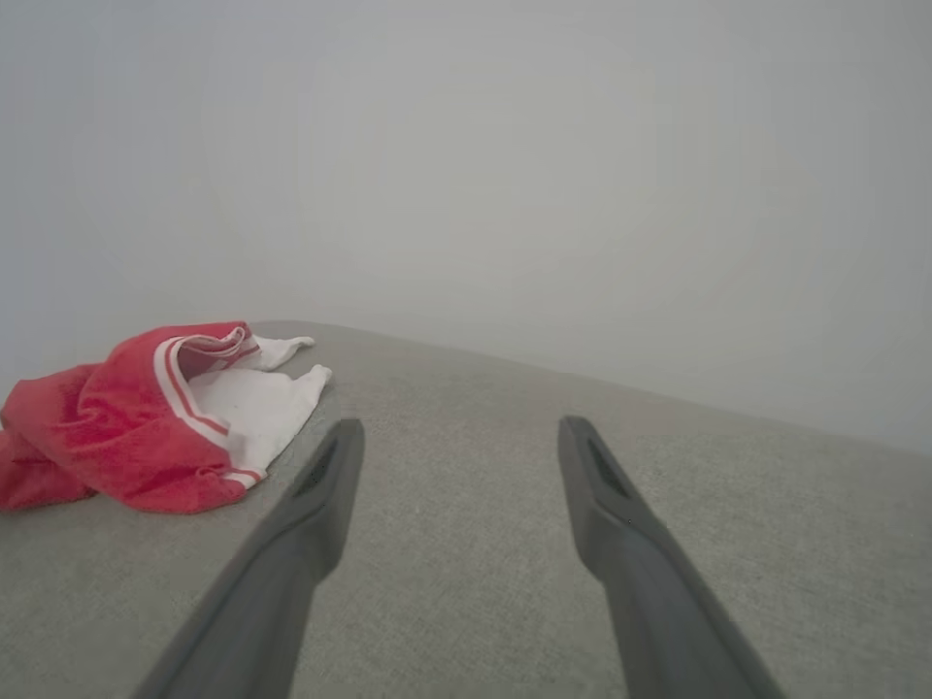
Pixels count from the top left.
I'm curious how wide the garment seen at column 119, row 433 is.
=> 11 centimetres.
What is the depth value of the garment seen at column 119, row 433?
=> 28 centimetres.
